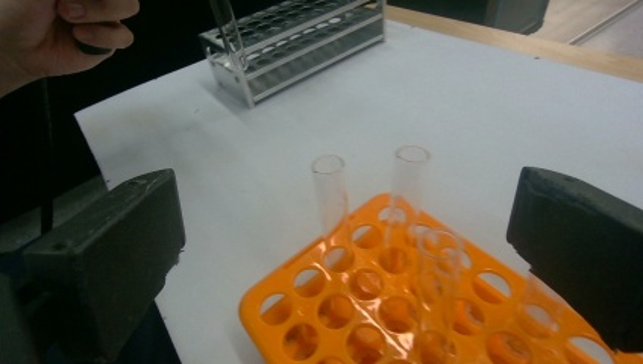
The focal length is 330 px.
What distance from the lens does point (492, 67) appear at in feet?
1.35

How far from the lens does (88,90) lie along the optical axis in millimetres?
1109

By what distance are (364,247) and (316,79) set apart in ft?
1.01

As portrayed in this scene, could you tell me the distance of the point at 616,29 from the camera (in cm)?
188.1

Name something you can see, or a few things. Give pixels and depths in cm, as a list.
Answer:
- orange rack (364,302): 17.0 cm

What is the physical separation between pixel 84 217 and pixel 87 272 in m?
0.01

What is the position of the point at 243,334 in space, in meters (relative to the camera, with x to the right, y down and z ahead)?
(-0.051, 0.100, 0.216)

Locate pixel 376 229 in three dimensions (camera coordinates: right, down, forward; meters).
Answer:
(0.034, 0.029, 0.202)

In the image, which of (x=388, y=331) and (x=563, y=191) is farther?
(x=388, y=331)

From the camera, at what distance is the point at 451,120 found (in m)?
0.35

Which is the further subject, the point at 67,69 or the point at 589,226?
the point at 67,69

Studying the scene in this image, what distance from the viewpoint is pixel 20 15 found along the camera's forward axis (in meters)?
0.25

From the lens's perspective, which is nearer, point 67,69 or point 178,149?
point 67,69

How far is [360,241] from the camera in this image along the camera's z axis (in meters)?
0.20

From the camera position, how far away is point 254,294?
7.15 inches

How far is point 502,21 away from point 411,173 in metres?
1.86

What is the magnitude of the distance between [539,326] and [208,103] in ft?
1.38

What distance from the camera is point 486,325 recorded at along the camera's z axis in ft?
0.50
